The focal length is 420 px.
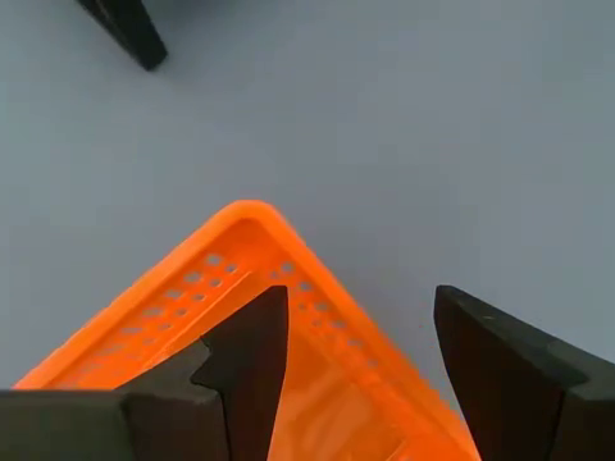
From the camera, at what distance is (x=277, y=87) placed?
0.156 metres

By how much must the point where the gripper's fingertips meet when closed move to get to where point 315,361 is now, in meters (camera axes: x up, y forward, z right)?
(-0.026, 0.037, -0.010)

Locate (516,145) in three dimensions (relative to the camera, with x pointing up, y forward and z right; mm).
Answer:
(34, 164, 85)

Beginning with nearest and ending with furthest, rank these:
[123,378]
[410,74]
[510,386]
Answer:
[510,386], [123,378], [410,74]

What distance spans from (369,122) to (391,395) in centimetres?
10.1

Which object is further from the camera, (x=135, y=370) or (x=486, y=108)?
(x=486, y=108)

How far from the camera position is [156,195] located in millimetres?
145

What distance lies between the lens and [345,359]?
5.79 inches

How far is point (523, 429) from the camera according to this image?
63mm

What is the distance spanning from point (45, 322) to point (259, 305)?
8.9 centimetres

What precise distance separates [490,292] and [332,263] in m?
0.062

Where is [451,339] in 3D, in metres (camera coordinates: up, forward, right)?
(-0.024, 0.089, 0.031)

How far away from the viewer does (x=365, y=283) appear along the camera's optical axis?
151 mm

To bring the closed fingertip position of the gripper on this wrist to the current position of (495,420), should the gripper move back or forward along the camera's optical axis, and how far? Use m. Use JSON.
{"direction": "back", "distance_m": 0.037}

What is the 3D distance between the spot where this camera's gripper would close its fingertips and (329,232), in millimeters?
47

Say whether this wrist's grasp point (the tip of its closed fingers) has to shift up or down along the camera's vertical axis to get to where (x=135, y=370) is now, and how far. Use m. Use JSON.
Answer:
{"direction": "down", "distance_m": 0.027}

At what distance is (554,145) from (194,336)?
0.159 metres

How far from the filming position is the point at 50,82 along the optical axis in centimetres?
14.8

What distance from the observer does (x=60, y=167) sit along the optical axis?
0.470ft

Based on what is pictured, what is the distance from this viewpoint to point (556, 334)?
0.157 m

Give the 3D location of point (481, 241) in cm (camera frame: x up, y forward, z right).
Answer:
(-0.4, 15.8, 6.7)

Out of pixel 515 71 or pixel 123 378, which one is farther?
pixel 515 71

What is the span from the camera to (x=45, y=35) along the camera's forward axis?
0.494 feet

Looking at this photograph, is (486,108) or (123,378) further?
(486,108)

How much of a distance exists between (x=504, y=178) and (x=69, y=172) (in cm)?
16.0

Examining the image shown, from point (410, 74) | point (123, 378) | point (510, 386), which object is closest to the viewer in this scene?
point (510, 386)

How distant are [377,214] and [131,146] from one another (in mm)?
91
